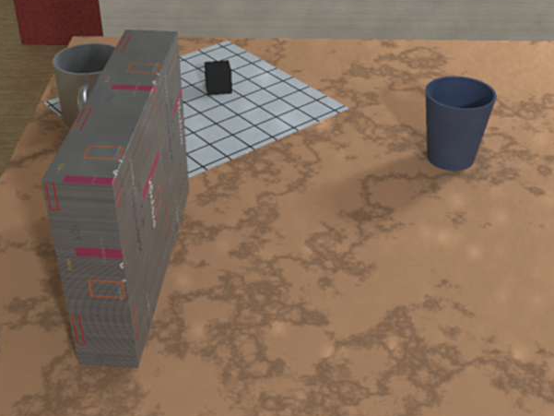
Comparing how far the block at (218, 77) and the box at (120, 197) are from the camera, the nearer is the box.
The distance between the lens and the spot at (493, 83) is one hundred twelve centimetres.
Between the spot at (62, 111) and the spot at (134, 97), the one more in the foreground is the spot at (134, 97).
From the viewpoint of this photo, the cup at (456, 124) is ninety centimetres away.
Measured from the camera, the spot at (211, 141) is ninety-nine centimetres away.
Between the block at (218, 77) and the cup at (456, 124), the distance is thirty-four centimetres.
